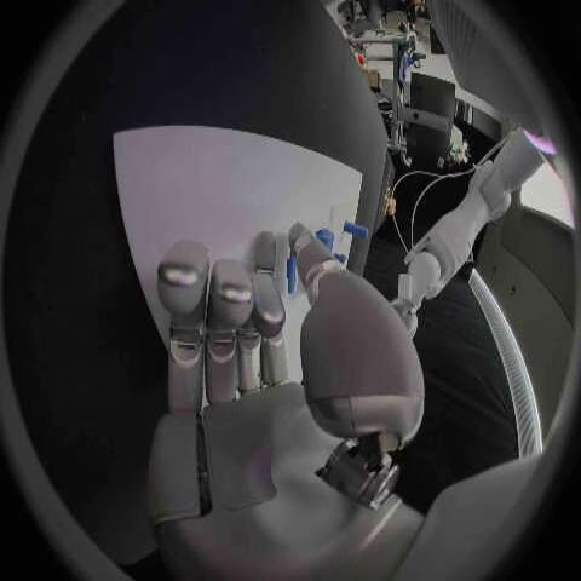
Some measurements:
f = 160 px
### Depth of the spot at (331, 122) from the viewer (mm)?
~160 mm

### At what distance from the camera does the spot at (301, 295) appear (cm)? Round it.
~22 cm

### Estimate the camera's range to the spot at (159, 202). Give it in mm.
~64 mm

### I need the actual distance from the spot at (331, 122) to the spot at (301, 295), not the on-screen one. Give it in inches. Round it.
~8 in

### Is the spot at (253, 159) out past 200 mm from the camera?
no

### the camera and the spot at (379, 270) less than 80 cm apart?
no

